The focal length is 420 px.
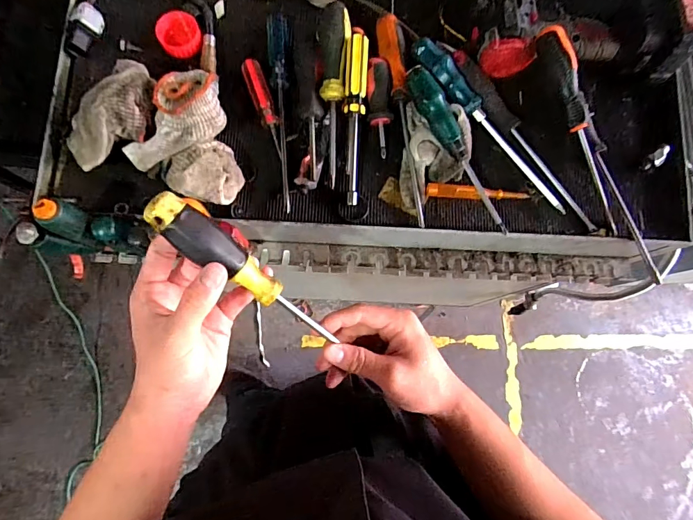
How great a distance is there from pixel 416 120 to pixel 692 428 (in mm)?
1608

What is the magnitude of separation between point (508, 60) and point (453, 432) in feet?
1.296

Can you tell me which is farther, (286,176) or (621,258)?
(621,258)

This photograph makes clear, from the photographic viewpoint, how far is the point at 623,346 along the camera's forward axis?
4.706 feet

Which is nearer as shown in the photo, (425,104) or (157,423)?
(157,423)

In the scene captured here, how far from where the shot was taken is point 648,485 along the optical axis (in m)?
1.351

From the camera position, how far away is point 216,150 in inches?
17.78

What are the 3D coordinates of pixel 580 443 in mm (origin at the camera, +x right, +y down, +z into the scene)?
(768, 604, 1349)

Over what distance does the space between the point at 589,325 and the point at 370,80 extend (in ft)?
4.393

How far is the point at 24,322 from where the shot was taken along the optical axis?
1.402m

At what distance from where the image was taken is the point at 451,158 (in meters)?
0.461

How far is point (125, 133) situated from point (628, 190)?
558 mm

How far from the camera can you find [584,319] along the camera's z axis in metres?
1.434

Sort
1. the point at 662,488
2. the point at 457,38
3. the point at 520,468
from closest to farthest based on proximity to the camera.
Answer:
the point at 520,468 → the point at 457,38 → the point at 662,488

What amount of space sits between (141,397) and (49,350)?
1.378 metres

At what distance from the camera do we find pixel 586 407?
139.7 centimetres

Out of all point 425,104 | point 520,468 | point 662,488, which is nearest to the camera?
point 520,468

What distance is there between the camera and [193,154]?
0.447 metres

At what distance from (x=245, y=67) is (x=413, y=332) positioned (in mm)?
346

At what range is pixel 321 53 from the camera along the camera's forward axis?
1.539 feet

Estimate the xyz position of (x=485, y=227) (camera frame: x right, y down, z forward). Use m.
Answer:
(0.153, -0.035, 0.462)

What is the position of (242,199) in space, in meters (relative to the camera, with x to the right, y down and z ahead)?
(-0.112, -0.065, 0.464)

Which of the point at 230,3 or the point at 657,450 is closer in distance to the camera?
the point at 230,3
